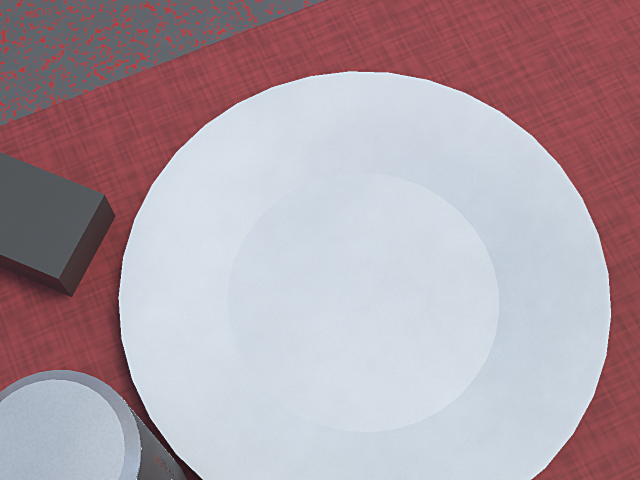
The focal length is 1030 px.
Find the distance between the plate seen at (364, 289) and point (99, 330). In millimetres, please. No need to be exact.
Answer: 119 millimeters
Looking at this photo, what's the depth of point (588, 383) (millimetres)? No need to be exact.
Answer: 431 millimeters
Depth-wise, which is further back, point (308, 2) or the plate seen at (364, 289)?
Answer: point (308, 2)
Which object lies further away from the lens, point (17, 113) or point (214, 213)?
Answer: point (17, 113)
Estimate the distance from the camera to point (577, 356). In millimetres, please. No need to be exact.
Answer: 437 millimeters
From the camera's point of view, is point (57, 379) or point (99, 330) farther away?
Answer: point (99, 330)
